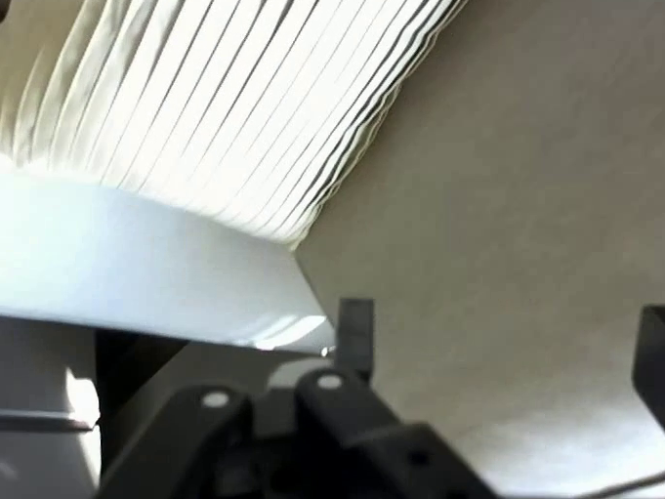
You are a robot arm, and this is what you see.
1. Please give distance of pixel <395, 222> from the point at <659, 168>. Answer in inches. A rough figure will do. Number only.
7
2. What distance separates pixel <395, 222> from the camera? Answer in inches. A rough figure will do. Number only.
20
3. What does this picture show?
It shows a bright, pleated pale covering above a white ledge, next to a plain grey-beige surface, with dark gripper parts in the foreground.
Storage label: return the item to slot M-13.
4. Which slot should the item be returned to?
The item should be returned to slot M-13.
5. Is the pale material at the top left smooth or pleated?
It is pleated, with many narrow folds running side by side.
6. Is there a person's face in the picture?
No, there isn't.
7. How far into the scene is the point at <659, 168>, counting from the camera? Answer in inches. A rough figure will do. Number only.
15
